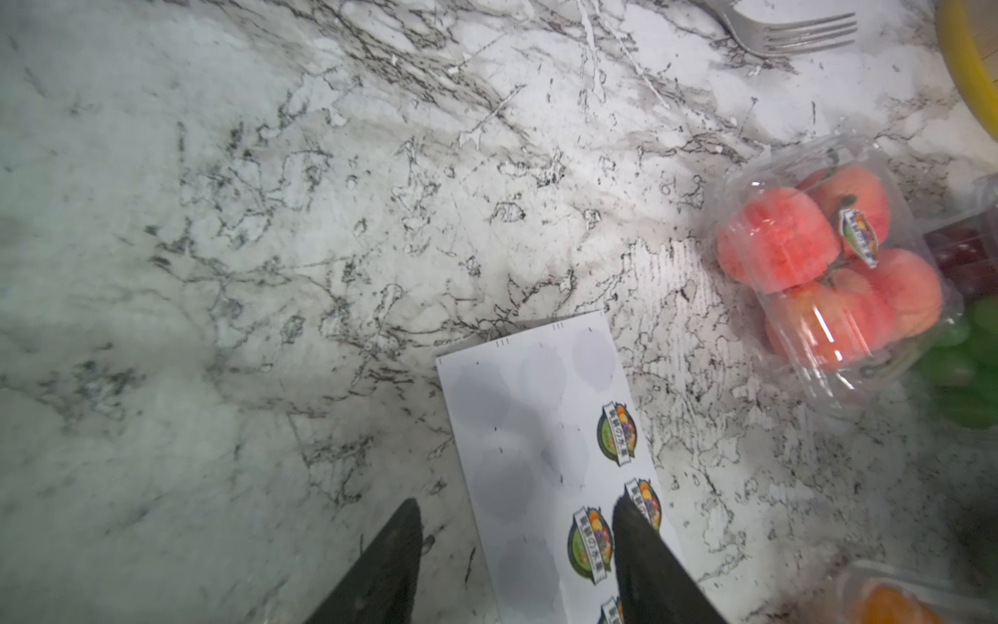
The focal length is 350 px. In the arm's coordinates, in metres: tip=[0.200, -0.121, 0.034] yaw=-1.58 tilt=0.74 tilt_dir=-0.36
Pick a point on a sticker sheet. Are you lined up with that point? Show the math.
Sticker sheet: pixel (540, 389)
Going straight down, the gripper lands at: (488, 491)
Offset right in the image ≈ 0.020 m
Offset up in the image ≈ 0.032 m
Image right, in the arm's axes = (cos(yaw), sin(yaw)) = (cos(-1.58), sin(-1.58)) = (-0.009, -1.000)
Image up, in the arm's axes = (-sin(yaw), cos(yaw)) = (1.000, -0.009)
Move = offset right × image right + offset up × image up = 0.020 × (-0.009, -1.000) + 0.032 × (1.000, -0.009) = (0.032, -0.020) m
Goal = tip + move = (0.200, -0.121) + (0.032, -0.020) = (0.232, -0.141) m
Length of the move = √(0.032² + (-0.020)²) = 0.038 m
Lined up (within 0.02 m)? 0.038 ≥ 0.02, so no
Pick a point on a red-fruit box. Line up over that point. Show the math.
Red-fruit box: pixel (858, 161)
Going straight down, the gripper lands at: (488, 491)
Offset right in the image ≈ 0.159 m
Offset up in the image ≈ 0.125 m
Image right, in the arm's axes = (cos(yaw), sin(yaw)) = (cos(-1.58), sin(-1.58)) = (-0.009, -1.000)
Image up, in the arm's axes = (-sin(yaw), cos(yaw)) = (1.000, -0.009)
Move = offset right × image right + offset up × image up = 0.159 × (-0.009, -1.000) + 0.125 × (1.000, -0.009) = (0.124, -0.160) m
Goal = tip + move = (0.200, -0.121) + (0.124, -0.160) = (0.324, -0.281) m
Length of the move = √(0.124² + (-0.160)²) = 0.202 m
Lined up before moving (within 0.02 m)? 0.202 ≥ 0.02, so no
